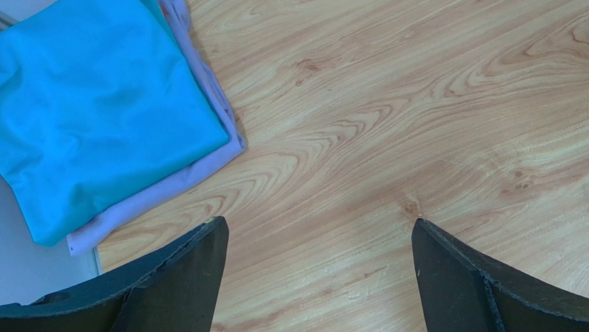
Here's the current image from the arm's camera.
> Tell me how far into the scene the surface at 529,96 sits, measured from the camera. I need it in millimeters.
Around 319 millimeters.
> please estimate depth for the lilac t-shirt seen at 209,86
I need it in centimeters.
It's roughly 40.1 centimeters from the lens.
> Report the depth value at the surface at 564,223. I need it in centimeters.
That's 28.8 centimeters.
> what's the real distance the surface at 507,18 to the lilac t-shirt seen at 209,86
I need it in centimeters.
My estimate is 29.3 centimeters.
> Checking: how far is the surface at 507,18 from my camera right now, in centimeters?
It's 34.2 centimeters away.
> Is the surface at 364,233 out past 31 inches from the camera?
No
